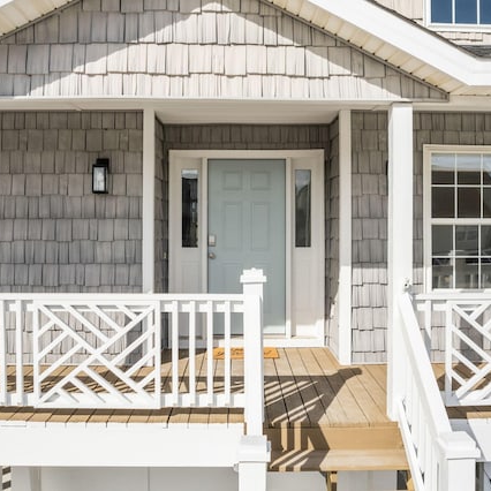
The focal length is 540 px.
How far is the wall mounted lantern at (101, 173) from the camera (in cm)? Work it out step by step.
Opposite edges: (100, 158), (100, 194)
Physical size ≈ 33.2 cm
Apparent size = 194 − 158 = 36 px
Distance = focal length × physical size / apparent size = 540 × 33.2 / 36 = 498.0 cm
